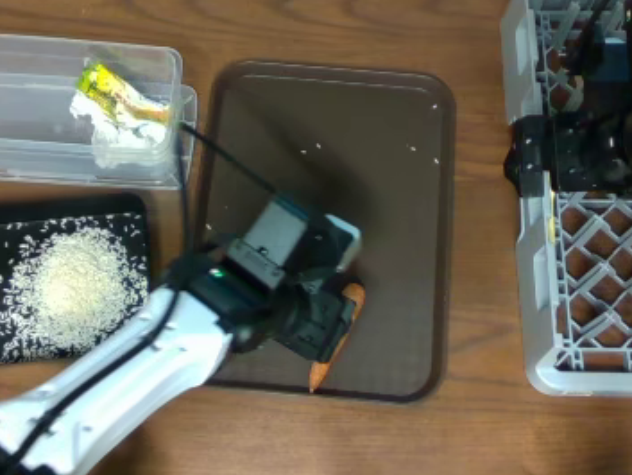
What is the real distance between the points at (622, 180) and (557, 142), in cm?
5.7
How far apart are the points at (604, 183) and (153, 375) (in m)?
0.390
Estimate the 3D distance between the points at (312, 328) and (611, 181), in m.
0.286
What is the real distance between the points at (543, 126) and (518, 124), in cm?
2.0
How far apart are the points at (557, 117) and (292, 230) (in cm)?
23.2
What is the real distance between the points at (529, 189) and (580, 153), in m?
0.050
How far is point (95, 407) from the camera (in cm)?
48.0
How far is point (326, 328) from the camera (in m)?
0.742
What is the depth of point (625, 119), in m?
0.609
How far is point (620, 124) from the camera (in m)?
0.616
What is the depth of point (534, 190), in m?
0.677
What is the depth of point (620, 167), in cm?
61.9
